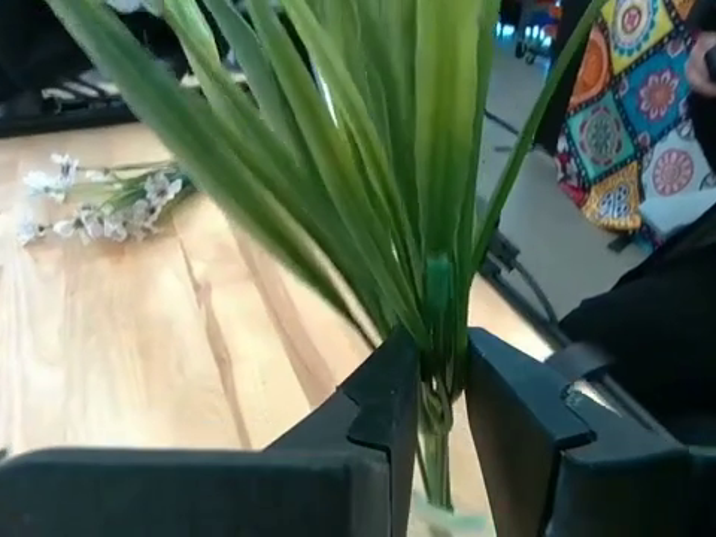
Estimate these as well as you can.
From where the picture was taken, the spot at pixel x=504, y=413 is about 74 millimetres away.
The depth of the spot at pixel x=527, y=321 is 386 millimetres.
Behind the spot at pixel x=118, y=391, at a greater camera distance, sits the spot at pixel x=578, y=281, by 1437 millimetres.
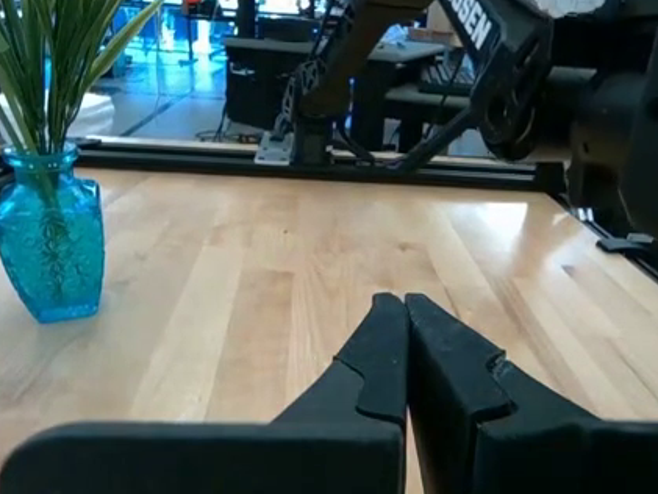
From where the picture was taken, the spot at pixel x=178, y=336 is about 383 millimetres away.
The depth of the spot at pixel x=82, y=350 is 363 millimetres.
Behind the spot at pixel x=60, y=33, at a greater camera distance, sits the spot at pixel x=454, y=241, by 256 millimetres.
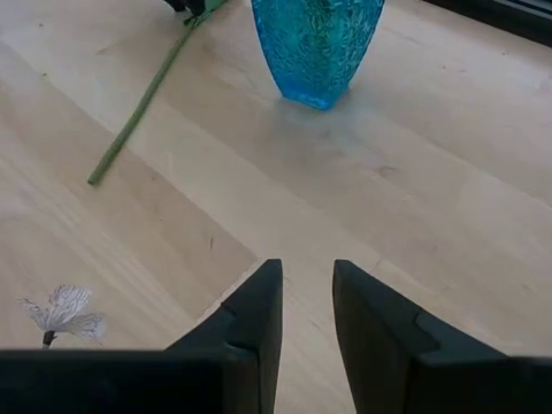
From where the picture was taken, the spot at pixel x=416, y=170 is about 240 millimetres away.
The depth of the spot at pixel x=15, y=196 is 241 millimetres.
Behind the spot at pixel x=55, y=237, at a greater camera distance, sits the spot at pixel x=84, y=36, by 122 millimetres.
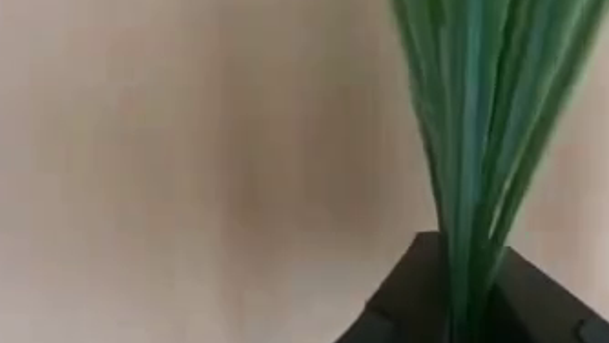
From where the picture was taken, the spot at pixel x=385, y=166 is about 116 millimetres away.
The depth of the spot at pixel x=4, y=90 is 109 millimetres.
